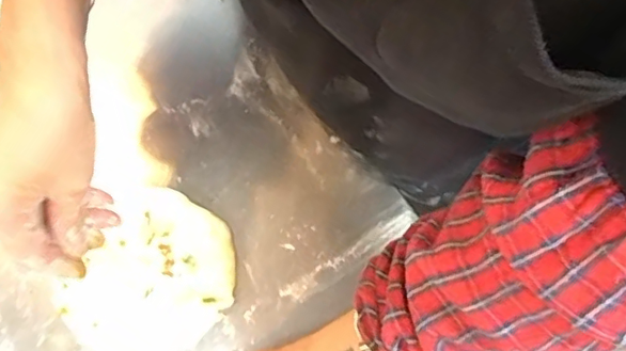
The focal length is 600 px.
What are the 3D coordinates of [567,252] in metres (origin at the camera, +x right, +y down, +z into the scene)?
(0.087, 0.027, 0.215)

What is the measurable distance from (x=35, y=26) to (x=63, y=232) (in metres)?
0.117

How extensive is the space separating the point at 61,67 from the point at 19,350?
0.237m

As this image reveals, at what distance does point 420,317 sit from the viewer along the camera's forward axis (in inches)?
10.72

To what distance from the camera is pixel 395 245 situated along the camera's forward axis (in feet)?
1.035

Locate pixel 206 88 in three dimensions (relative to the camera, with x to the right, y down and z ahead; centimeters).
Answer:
(-8.9, -7.3, 49.0)

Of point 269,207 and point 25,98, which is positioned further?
point 269,207

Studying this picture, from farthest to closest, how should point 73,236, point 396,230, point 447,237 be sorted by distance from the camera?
point 396,230
point 73,236
point 447,237

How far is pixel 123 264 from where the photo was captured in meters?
0.433

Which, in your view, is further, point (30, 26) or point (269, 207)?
point (269, 207)

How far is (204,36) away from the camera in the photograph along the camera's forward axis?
50.2 cm

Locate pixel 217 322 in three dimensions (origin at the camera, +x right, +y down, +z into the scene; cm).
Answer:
(-7.1, 10.9, 43.1)

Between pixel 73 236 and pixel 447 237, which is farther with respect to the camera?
pixel 73 236

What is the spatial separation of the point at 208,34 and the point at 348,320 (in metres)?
0.278

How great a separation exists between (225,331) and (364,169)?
0.540 ft

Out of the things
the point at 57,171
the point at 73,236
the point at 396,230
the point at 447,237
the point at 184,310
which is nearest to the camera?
the point at 447,237

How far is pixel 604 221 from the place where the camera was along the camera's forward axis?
0.207m

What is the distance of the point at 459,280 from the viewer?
0.837 feet

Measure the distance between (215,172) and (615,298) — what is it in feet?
1.041

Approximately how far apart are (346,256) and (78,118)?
22.9cm

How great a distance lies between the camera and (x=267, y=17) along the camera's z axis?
1.290 ft

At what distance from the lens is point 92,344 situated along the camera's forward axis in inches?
16.51

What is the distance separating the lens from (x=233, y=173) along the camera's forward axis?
1.533 ft
